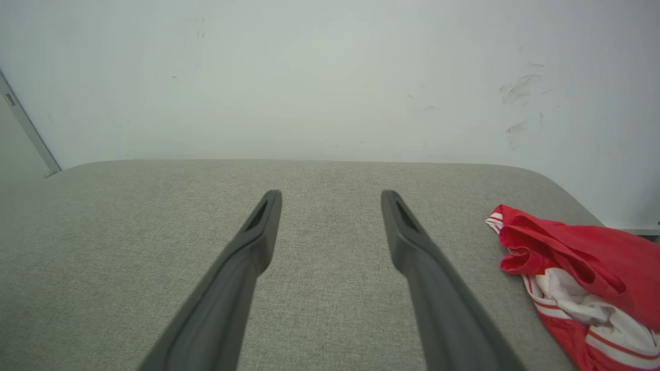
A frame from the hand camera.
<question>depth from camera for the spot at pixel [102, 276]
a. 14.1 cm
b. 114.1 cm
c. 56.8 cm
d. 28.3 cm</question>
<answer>d</answer>
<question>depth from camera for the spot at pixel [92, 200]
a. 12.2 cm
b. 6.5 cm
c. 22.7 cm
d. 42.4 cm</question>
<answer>d</answer>
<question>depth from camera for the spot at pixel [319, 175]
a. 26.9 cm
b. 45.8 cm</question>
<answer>b</answer>
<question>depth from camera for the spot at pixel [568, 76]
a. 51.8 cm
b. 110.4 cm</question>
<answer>a</answer>
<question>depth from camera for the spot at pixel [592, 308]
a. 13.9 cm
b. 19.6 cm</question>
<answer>b</answer>
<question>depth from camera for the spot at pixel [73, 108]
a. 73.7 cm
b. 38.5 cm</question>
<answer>a</answer>
